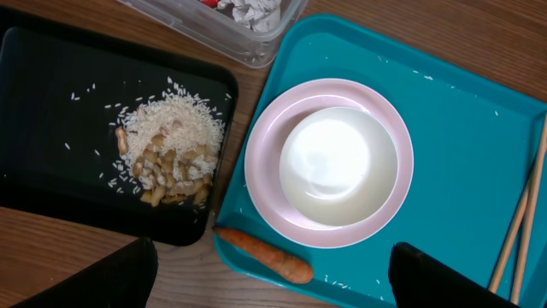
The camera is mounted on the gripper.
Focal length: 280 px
The physical width of the white bowl comes out to 13 cm.
